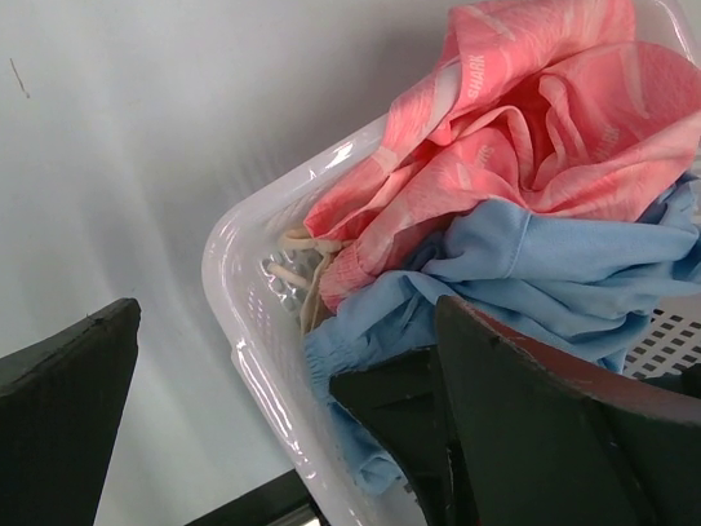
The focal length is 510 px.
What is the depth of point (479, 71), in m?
0.27
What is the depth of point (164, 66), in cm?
33.5
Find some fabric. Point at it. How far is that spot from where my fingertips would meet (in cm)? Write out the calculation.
Where the fingertips would meet: at (286, 308), depth: about 14.9 cm
Fabric: at (573, 120), depth: about 28.2 cm
Forward = object depth - fingertip depth = 28.2 - 14.9 = 13.3 cm
Right of the fingertips: about 16.0 cm
Down from the fingertips: about -8.9 cm
Total distance = sqrt(forward^2 + right^2 + down^2) = sqrt(13.3^2 + 16.0^2 + (-8.9)^2) = 22.6 cm
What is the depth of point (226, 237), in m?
0.24
